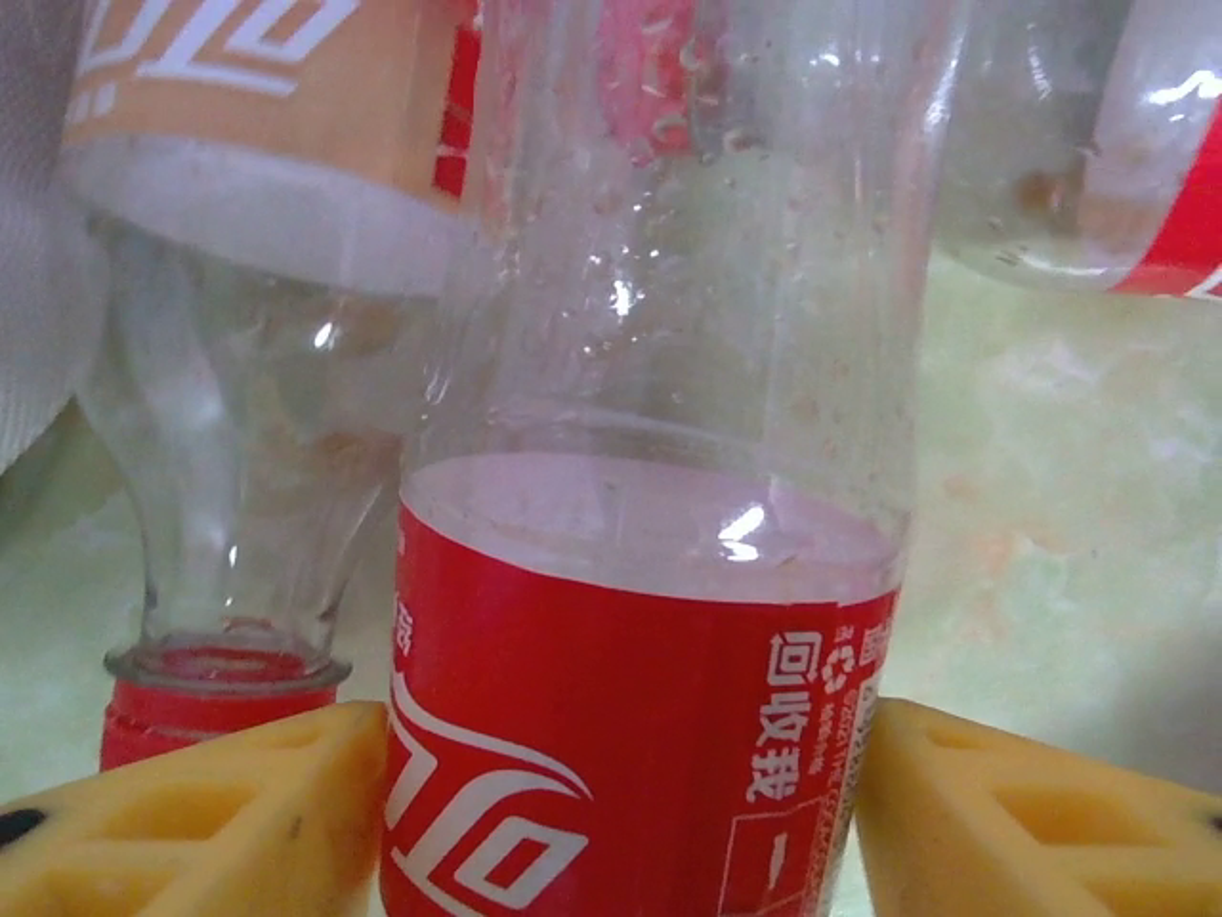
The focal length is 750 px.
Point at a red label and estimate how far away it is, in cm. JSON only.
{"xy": [613, 753], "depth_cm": 6.5}
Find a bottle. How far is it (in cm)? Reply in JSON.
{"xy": [655, 495], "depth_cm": 6.7}
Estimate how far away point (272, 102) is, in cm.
8.4
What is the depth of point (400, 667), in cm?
7.8
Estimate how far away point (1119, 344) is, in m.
0.136
